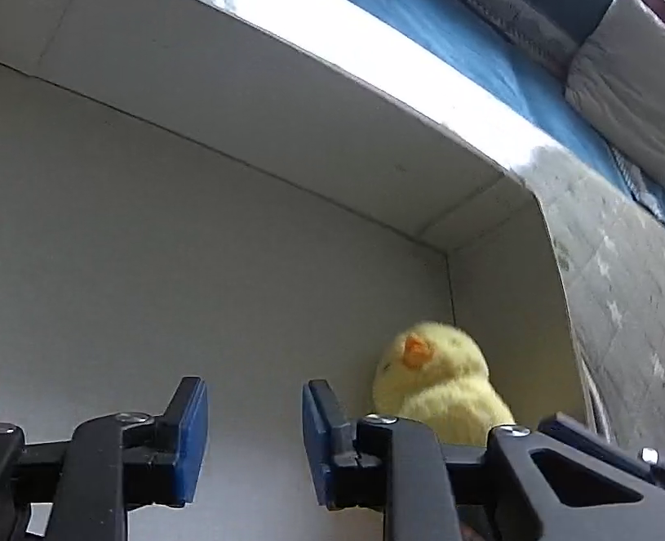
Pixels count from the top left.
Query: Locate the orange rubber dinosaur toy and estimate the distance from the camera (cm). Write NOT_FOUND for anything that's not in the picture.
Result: NOT_FOUND
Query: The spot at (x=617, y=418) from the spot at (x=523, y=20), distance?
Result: Around 164.8cm.
